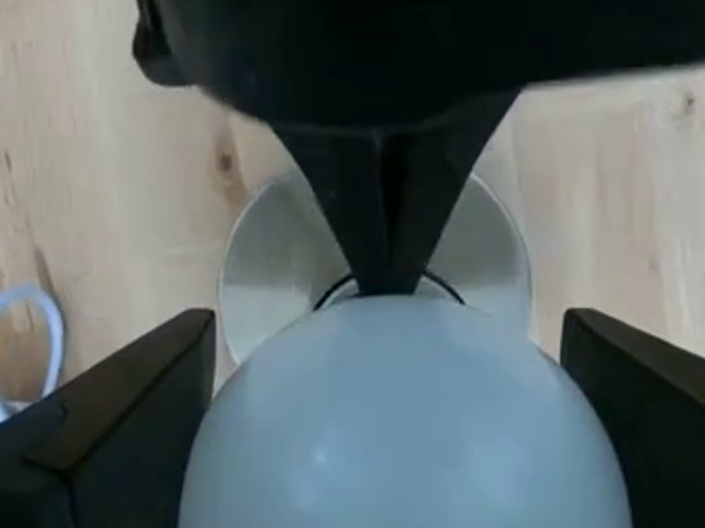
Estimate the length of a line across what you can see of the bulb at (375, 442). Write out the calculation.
True span ≈ 5.0 cm
Edges: (196, 442), (607, 442)
Span in the image = 607 - 196 = 411 px
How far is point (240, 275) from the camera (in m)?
0.216
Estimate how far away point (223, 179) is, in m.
0.226
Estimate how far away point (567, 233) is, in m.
0.226
